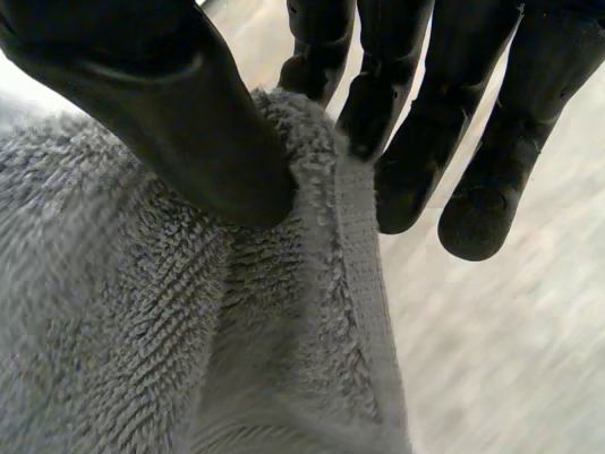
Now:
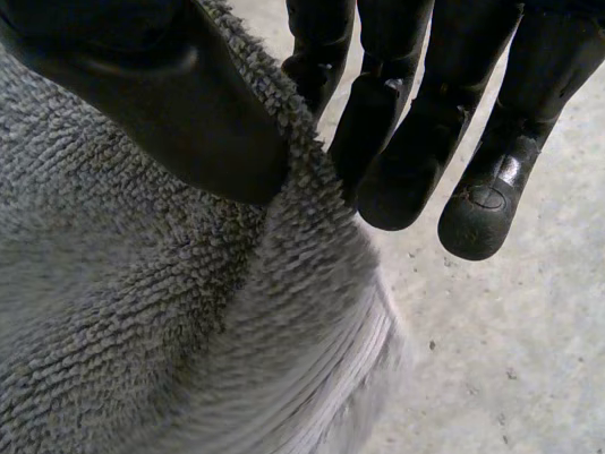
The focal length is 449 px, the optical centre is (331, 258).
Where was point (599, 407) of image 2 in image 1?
out of view
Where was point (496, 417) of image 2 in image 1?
out of view
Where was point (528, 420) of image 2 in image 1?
out of view
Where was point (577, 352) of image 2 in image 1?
out of view
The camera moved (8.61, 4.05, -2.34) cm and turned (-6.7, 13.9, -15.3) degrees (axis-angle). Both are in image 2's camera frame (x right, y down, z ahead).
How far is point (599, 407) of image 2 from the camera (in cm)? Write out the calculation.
In image 1: out of view, so can't triangulate
Depth ≈ 55.0 cm
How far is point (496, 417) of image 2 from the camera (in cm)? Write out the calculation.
In image 1: out of view, so can't triangulate
Depth ≈ 54.5 cm
